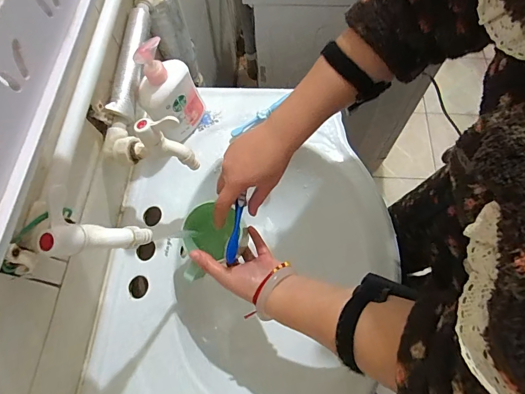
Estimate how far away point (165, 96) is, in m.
0.55
